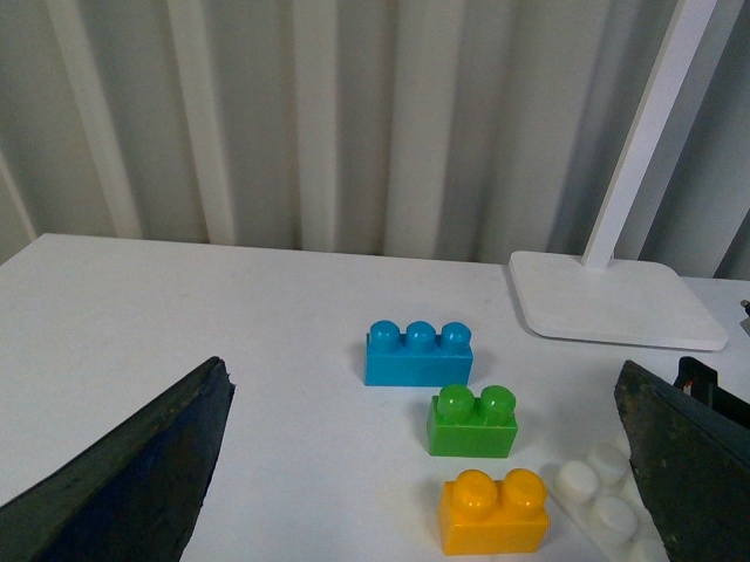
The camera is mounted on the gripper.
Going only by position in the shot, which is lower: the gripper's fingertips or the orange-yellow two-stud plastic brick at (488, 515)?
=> The orange-yellow two-stud plastic brick at (488, 515) is lower in the shot.
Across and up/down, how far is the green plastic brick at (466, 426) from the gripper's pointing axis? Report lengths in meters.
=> It's 0.061 meters to the right and 0.203 meters down.
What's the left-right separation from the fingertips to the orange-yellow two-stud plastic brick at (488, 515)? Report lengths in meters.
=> Around 0.060 meters to the right.
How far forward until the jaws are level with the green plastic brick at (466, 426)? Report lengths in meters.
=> I'd say 0.176 meters.
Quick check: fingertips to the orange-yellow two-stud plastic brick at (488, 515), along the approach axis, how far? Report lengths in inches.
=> 3.9 inches from the fingertips.
